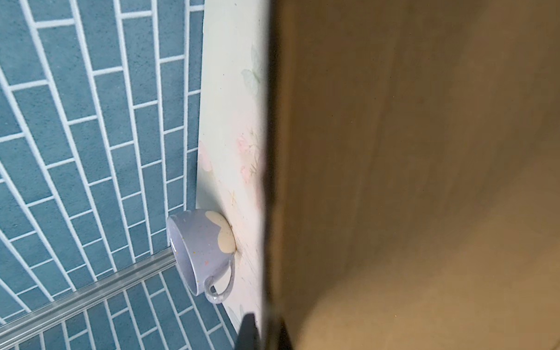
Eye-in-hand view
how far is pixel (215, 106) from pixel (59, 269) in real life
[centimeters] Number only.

45.7

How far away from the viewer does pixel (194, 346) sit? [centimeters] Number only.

69.0

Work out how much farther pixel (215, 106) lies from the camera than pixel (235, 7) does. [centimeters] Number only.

10.9

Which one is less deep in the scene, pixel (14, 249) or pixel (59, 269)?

pixel (14, 249)

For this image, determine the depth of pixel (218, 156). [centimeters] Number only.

45.0

